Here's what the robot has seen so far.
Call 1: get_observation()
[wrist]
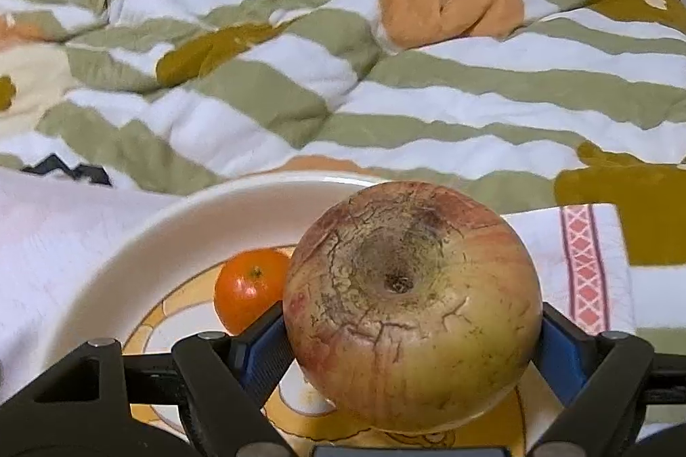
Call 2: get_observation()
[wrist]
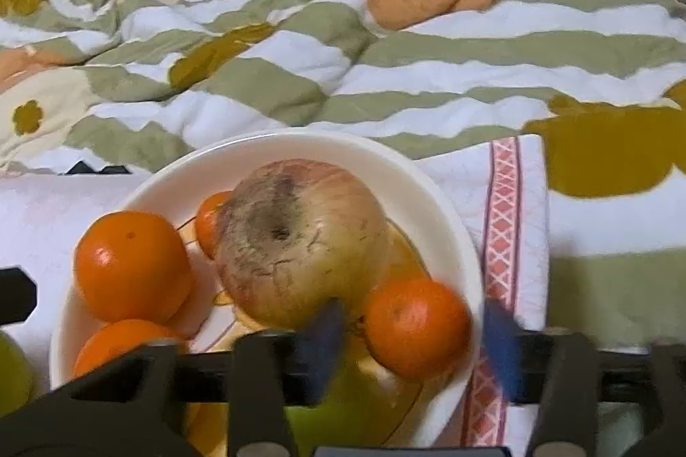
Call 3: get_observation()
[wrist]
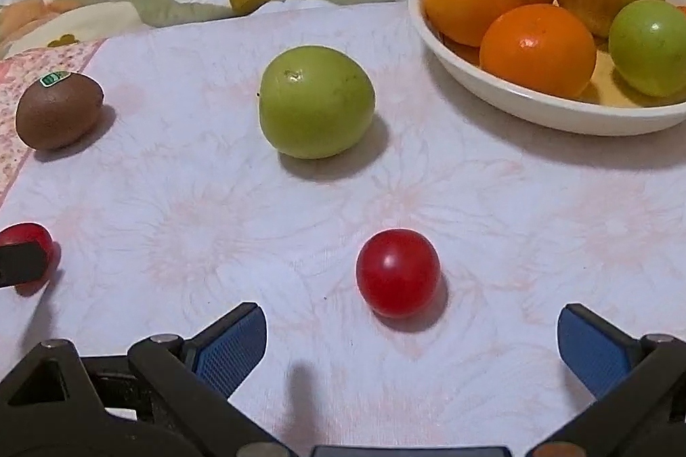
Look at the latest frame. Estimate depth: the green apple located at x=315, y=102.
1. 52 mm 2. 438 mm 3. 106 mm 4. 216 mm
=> 4
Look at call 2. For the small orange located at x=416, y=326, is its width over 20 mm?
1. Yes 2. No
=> 1
